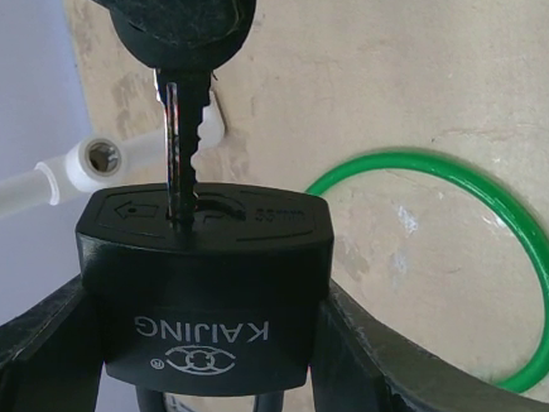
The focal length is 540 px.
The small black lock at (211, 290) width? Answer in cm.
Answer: 5.2
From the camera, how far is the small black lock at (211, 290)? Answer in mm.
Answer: 113
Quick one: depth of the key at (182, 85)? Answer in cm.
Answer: 10.4
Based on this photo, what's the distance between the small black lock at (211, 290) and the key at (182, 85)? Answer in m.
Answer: 0.042
